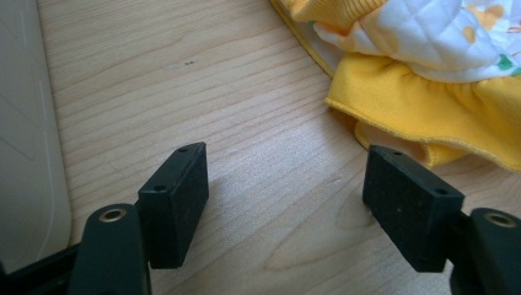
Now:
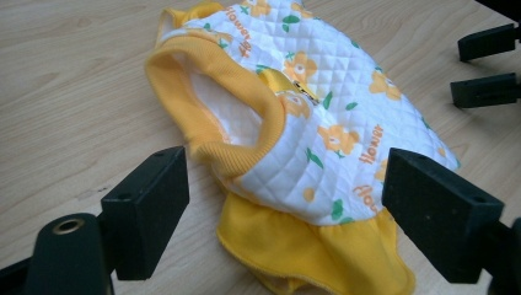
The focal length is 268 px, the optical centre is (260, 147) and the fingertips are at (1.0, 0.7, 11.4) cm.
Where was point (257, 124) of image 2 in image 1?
out of view
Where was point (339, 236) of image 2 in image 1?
[515, 86]
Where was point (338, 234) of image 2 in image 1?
[513, 84]
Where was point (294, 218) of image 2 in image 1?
[429, 81]
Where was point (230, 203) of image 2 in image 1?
[345, 66]
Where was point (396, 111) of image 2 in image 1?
out of view
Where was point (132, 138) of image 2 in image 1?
[218, 20]
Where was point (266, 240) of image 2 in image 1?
[396, 103]
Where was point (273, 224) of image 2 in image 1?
[403, 88]
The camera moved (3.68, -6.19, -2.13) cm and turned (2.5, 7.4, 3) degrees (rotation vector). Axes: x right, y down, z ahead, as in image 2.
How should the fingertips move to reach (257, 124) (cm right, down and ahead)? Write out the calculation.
In image 1: out of view, so can't triangulate
Estimated depth ≈ 16.0 cm
Right of the camera = (x − centre x) × depth / focal length = (257 − 260) × 16.0 / 268 = -0.2 cm
Down from the camera = (y − centre y) × depth / focal length = (124 − 147) × 16.0 / 268 = -1.4 cm
Offset = (right, down, depth) − fingertips = (-0.2, -1.4, 16.0) − (1.0, 0.7, 11.4) = (-1.2, -2.1, 4.6) cm
Is that point where the fingertips would close? no
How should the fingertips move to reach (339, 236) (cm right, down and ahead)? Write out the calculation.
In image 1: (515, 86)
Lens distortion: small
Without the rotation = (515, 86) rotated by (-2.5, -7.4, -3) degrees = (451, 93)
Shift in y = 93 − 236 = -143 px
Pixels from centre = 93 − 147 = -54 px
Depth = (focal length × move down − pixels from centre × move ahead) / shift = (268 × (-6.19) − (-54) × (-2.13)) / (-143) = (-1658.92 − 115.02) / (-143) = -1773.94 / (-143) = 12.4 cm
Right of the camera = (x − centre x) × depth / focal length = (339 − 260) × 12.4 / 268 = 3.7 cm
Down from the camera = (y − centre y) × depth / focal length = (236 − 147) × 12.4 / 268 = 4.1 cm
Offset = (right, down, depth) − fingertips = (3.7, 4.1, 12.4) − (1.0, 0.7, 11.4) = (2.7, 3.4, 1.0) cm
Is that point where the fingertips would close? no
